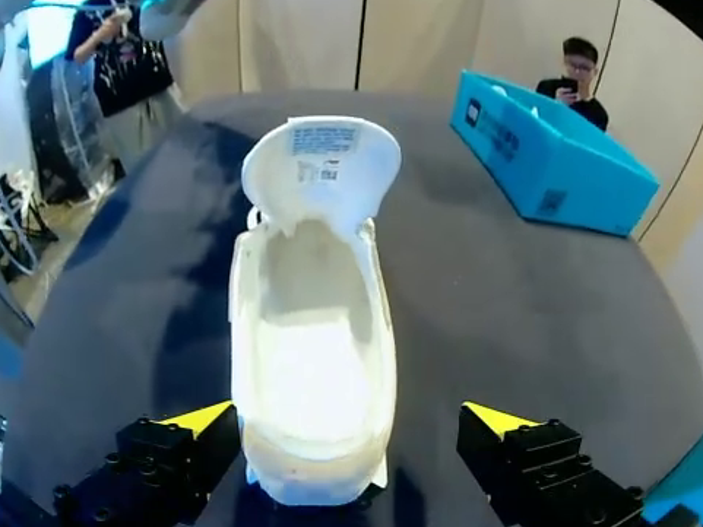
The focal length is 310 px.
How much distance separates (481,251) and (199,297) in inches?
12.15

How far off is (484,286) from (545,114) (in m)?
0.63

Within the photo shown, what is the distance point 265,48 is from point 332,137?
5.930 ft

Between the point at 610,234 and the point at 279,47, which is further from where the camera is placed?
the point at 279,47

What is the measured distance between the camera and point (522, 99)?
58.7 cm

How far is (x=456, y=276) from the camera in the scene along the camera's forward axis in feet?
1.01

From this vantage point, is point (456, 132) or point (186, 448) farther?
point (456, 132)

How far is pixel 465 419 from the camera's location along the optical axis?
98 millimetres

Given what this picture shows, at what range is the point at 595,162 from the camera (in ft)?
1.04

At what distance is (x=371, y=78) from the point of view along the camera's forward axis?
1.40 metres

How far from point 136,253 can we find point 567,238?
589mm

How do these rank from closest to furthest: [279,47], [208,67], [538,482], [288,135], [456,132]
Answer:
[538,482] → [288,135] → [456,132] → [279,47] → [208,67]

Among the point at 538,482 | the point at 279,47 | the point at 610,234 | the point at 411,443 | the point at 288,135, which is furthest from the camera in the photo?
the point at 279,47

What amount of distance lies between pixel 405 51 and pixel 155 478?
1751 mm

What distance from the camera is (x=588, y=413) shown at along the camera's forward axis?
8.04 inches

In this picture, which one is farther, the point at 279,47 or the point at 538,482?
the point at 279,47

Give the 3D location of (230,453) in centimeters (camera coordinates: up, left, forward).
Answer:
(-7.1, 4.7, 9.4)

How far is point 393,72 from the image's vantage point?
4.576ft

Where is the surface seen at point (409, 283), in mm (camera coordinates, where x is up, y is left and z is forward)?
(-19, -57, 296)

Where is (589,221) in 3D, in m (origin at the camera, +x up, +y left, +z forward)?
(0.084, -0.399, 0.401)

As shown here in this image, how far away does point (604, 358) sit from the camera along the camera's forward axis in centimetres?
24.7

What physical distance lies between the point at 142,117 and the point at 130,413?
1363 mm

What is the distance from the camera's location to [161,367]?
0.21 metres
